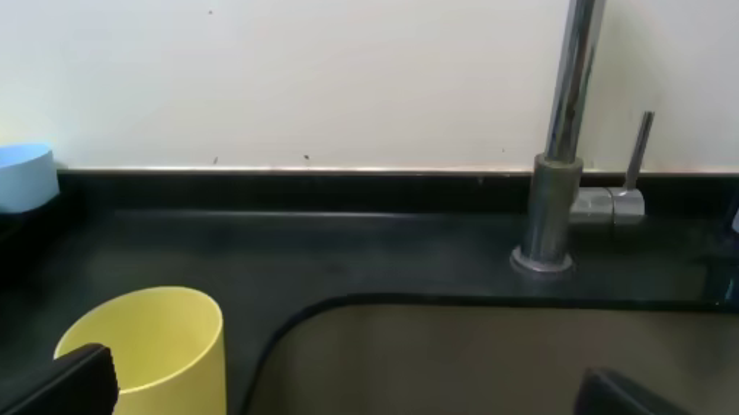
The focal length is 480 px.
> Report the depth value at pixel (x=90, y=286). Measure in millimeters.
About 406 millimeters
> please estimate depth for pixel (x=723, y=158)
Measure in millimeters.
About 487 millimeters
> Give the depth of pixel (x=143, y=38) relative to the camera. Measure in millimeters.
About 460 millimeters
> How far does pixel (x=392, y=256) sit from pixel (x=90, y=286)? Measure in millimeters.
About 271 millimeters
> Determine whether pixel (x=709, y=28) is located at a distance greater than 200 millimeters from the camera.
Yep
> Estimate the camera's range to pixel (x=392, y=256). Measure in millimeters.
About 438 millimeters
> From where this photo was taken, how far away is pixel (x=113, y=42)? Measure in millimeters.
About 463 millimeters
> What is the distance between the camera and pixel (x=408, y=96)? Measure in millimeters.
About 473 millimeters
